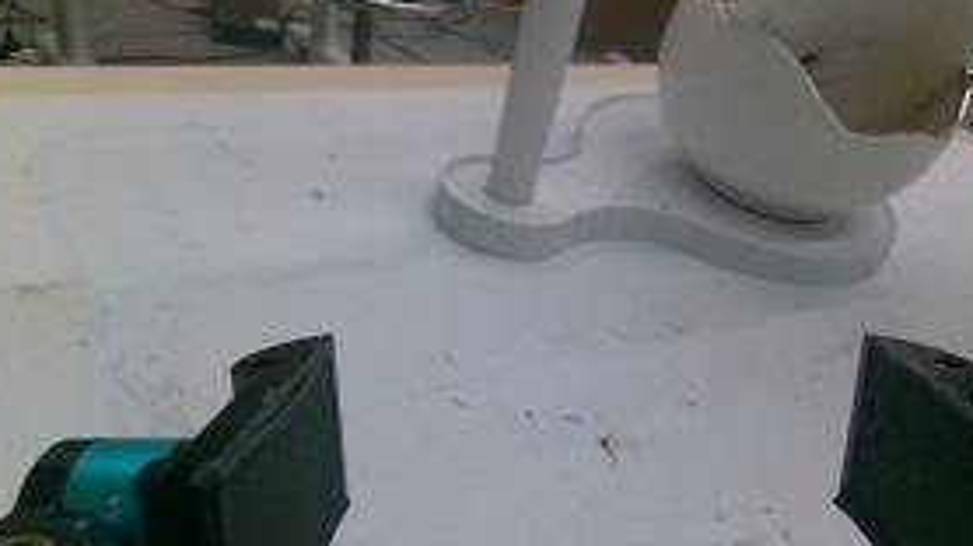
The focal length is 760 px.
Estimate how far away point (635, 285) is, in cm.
30.6
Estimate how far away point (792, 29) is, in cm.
29.3
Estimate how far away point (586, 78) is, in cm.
48.6
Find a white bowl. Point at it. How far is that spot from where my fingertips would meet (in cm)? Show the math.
Where the fingertips would meet: at (593, 428), depth ≈ 11.4 cm
White bowl: at (768, 145), depth ≈ 31.1 cm
Ahead = object depth − fingertip depth = 31.1 − 11.4 = 19.7 cm
Right of the fingertips ≈ 8.9 cm
Down from the fingertips ≈ -10.3 cm
Straight-line distance = √(ahead² + right² + down²) = √(19.7² + 8.9² + (-10.3)²) = 23.9 cm
